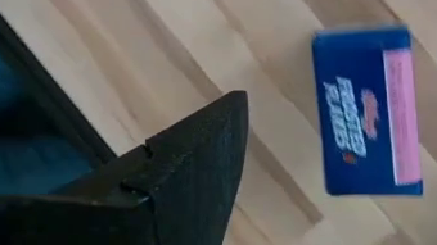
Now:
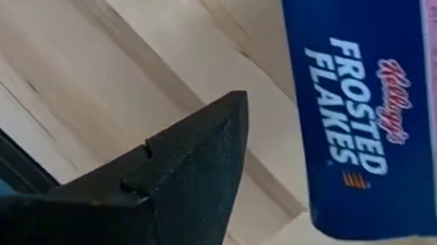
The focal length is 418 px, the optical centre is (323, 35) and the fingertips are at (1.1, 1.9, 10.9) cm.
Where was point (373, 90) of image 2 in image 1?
[358, 107]
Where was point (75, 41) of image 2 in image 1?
[165, 82]
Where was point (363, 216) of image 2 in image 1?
[354, 180]
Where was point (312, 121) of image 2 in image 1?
[326, 122]
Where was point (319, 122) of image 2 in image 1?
[330, 123]
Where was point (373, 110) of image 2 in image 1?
[359, 118]
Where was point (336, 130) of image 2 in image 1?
[339, 128]
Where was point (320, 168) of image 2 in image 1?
[330, 150]
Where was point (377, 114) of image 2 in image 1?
[361, 121]
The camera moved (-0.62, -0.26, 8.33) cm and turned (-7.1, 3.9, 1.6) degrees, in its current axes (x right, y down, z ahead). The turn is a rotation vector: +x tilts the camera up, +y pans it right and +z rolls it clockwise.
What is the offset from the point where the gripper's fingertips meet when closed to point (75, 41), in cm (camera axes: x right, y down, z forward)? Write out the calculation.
Match in image 1: (165, 82)
Lens distortion: small
Without the rotation = (165, 82) rotated by (7.1, -3.9, -1.6) degrees = (133, 35)
Parallax in x = 133 − 75 = 58 px
Pixels from centre = 133 − 323 = -190 px
Depth = (focal length × move right − pixels from centre × move ahead) ÷ parallax = (418 × (-0.62) − (-190) × 8.33) ÷ 58 = (-259.16 − (-1582.7)) ÷ 58 = 1323.54 ÷ 58 = 22.8 cm
Right of the camera ≈ -13.7 cm
Down from the camera ≈ 0.3 cm
From the fingertips = (right, down, depth) − fingertips = (-13.7, 0.3, 22.8) − (1.1, 1.9, 10.9) = (-14.8, -1.6, 11.9) cm
Between the fingers? no
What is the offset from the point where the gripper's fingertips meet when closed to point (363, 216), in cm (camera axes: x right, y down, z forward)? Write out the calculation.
Match in image 1: (354, 180)
Lens distortion: small
Without the rotation = (354, 180) rotated by (7.1, -3.9, -1.6) degrees = (328, 123)
Parallax in y = 123 − 216 = -93 px
Pixels from centre = 123 − 35 = 88 px
Depth = (focal length × move down − pixels from centre × move ahead) ÷ parallax = (418 × (-0.26) − 88 × 8.33) ÷ (-93) = (-108.68 − 733.04) ÷ (-93) = -841.72 ÷ (-93) = 9.1 cm
Right of the camera = (x − centre x) × depth ÷ focal length = (363 − 323) × 9.1 ÷ 418 = 0.9 cm
Down from the camera = (y − centre y) × depth ÷ focal length = (216 − 35) × 9.1 ÷ 418 = 3.9 cm
From the fingertips = (right, down, depth) − fingertips = (0.9, 3.9, 9.1) − (1.1, 1.9, 10.9) = (-0.2, 2.0, -1.8) cm
Between the fingers? maybe
